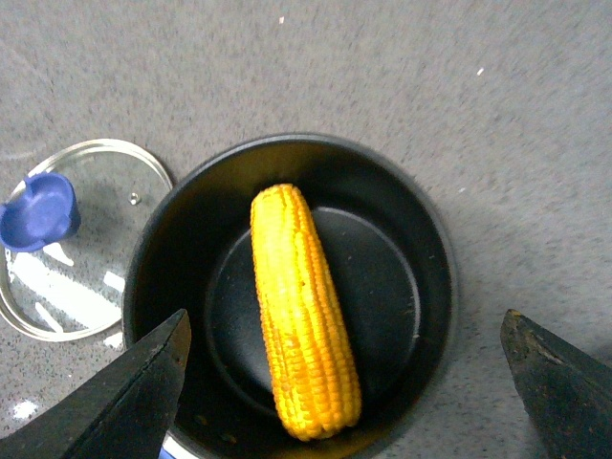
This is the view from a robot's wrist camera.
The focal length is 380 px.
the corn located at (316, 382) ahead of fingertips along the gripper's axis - 6.4 centimetres
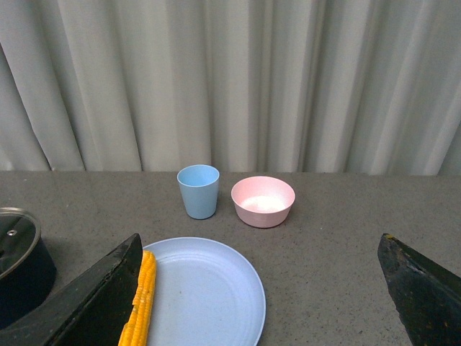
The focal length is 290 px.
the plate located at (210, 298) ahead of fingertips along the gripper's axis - 18.0 centimetres
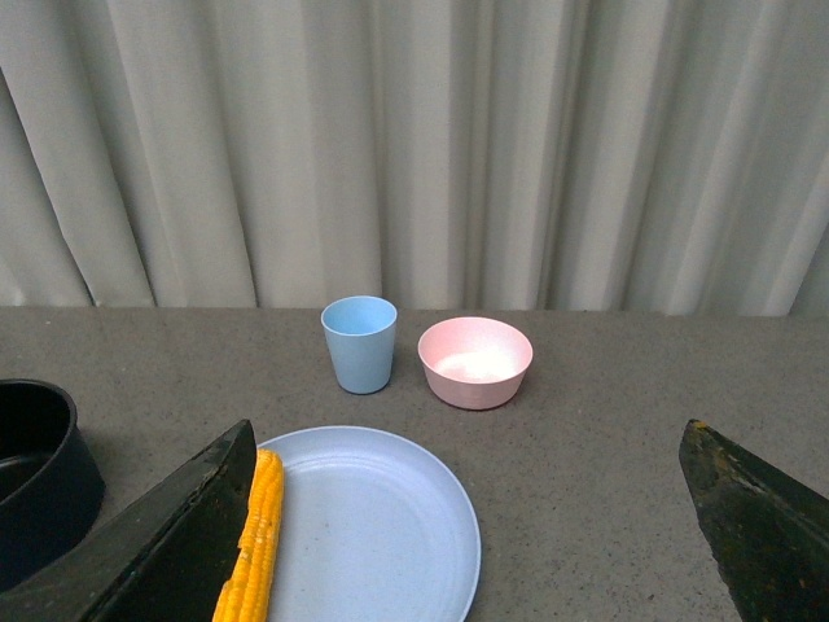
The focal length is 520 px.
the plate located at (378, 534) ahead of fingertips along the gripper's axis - 18.2 centimetres
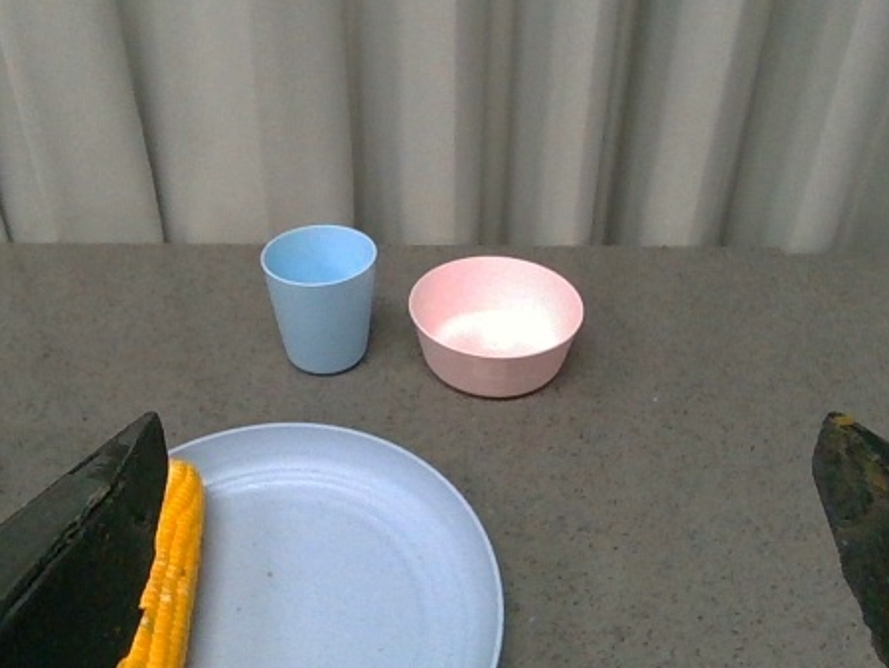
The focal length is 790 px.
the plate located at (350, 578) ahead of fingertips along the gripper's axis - 18.9 centimetres
